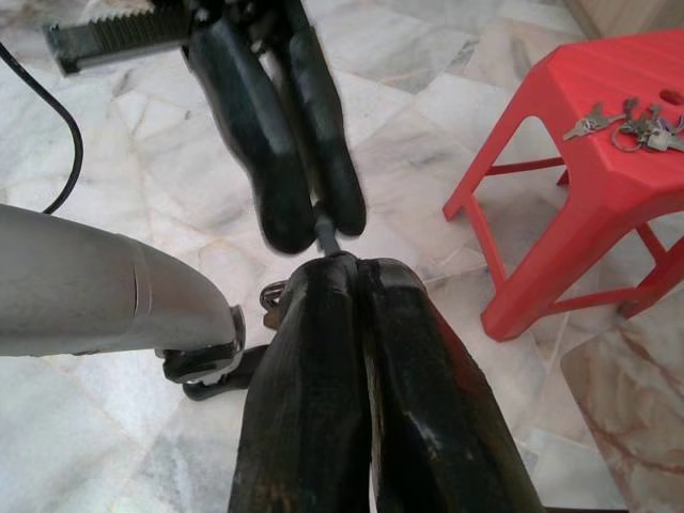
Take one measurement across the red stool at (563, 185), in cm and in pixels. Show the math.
True span ~ 43.8 cm
Endpoints: (563, 46), (563, 310)
Apparent span = 310 - 46 = 264 px
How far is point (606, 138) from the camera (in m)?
0.536
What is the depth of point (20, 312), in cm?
24.3
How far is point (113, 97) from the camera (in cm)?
119.7
